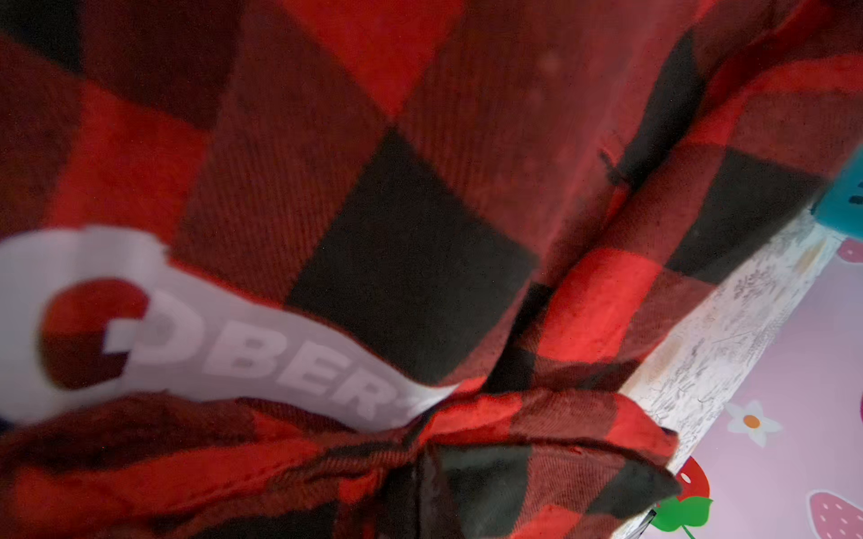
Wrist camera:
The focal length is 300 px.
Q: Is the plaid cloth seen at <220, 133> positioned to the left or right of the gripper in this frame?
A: left
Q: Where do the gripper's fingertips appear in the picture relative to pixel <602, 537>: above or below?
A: above
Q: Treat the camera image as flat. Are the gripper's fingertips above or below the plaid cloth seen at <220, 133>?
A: below
